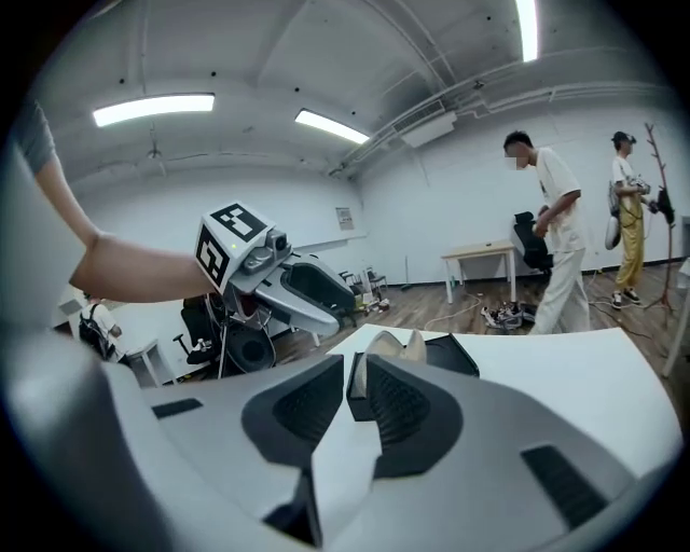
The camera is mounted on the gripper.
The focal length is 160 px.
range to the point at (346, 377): 0.4 m
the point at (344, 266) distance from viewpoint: 3.7 m
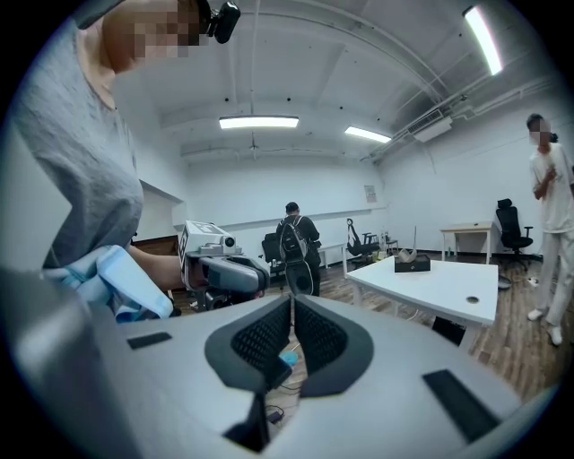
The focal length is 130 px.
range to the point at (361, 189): 3.8 m
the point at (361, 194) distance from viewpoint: 3.8 m
